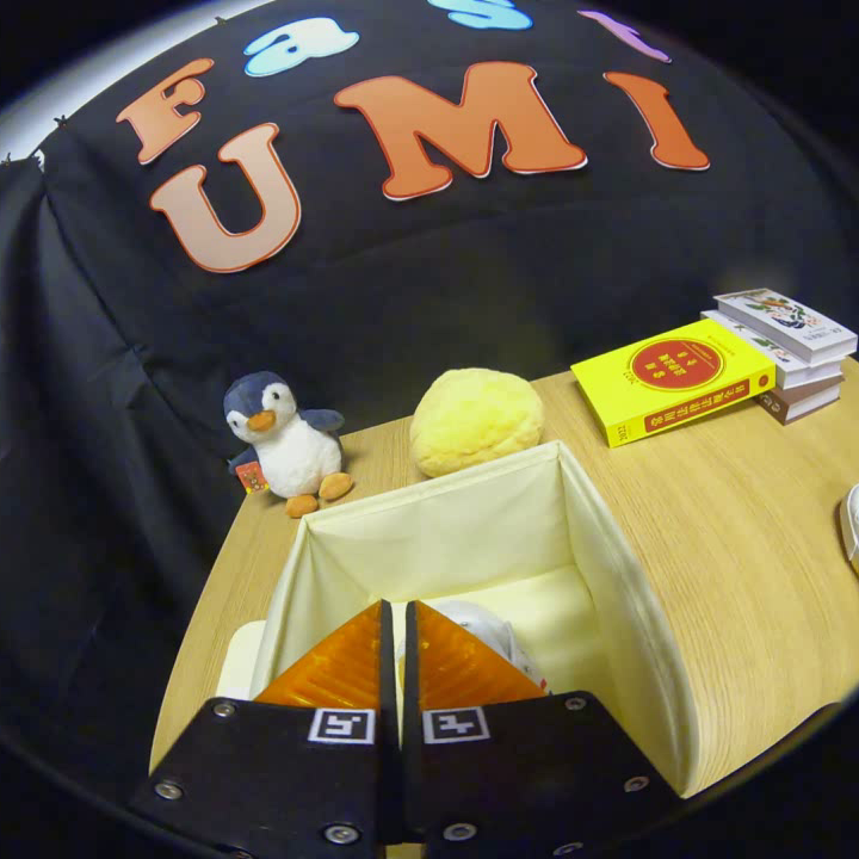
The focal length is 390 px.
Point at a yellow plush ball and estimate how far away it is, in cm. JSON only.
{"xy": [475, 425], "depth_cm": 40.8}
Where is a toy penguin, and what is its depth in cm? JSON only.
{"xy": [290, 437], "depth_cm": 52.9}
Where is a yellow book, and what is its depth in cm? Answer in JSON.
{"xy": [687, 371], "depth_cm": 38.9}
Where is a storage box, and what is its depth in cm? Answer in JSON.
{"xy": [496, 535], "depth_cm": 28.5}
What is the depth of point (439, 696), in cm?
8.0
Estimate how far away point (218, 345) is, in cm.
76.7
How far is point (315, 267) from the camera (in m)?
0.622
